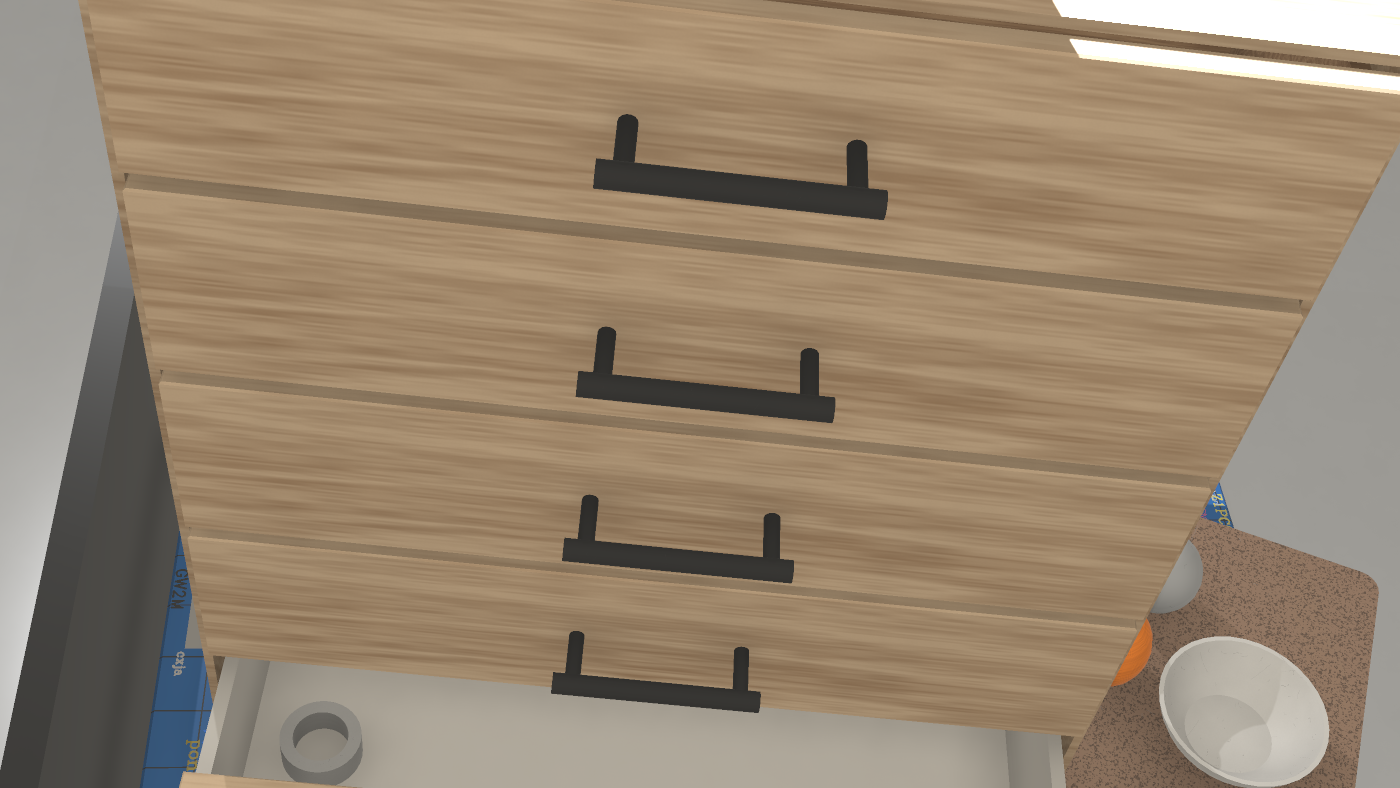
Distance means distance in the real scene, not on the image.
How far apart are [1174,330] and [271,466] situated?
16.20 inches

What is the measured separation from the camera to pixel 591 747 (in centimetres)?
107.5

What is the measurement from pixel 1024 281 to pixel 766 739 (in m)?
0.460

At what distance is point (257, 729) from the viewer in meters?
1.059

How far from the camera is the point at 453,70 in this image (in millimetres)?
649

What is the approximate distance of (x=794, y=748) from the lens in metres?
1.090

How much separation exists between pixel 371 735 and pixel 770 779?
0.790ft

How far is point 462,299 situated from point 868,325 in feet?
0.555

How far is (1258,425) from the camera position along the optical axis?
2.210 m

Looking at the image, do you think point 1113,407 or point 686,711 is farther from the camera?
point 686,711

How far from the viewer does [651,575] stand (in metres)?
0.891

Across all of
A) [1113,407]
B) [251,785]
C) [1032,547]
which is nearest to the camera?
[1113,407]

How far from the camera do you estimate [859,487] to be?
32.42 inches

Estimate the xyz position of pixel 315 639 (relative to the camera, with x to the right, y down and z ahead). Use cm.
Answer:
(-20.3, 13.0, 94.1)

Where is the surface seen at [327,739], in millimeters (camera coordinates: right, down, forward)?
(-222, 206, 1060)

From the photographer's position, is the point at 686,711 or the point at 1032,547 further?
the point at 686,711

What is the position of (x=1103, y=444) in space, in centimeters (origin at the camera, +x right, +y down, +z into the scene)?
(18.0, 2.2, 79.3)

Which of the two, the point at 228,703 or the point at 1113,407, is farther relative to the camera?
the point at 228,703

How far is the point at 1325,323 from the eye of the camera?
92.19 inches

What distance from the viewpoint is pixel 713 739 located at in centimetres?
108.8

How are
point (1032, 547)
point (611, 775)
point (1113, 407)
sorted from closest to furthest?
point (1113, 407), point (1032, 547), point (611, 775)

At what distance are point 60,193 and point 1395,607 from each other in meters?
1.694

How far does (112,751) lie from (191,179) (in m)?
0.501
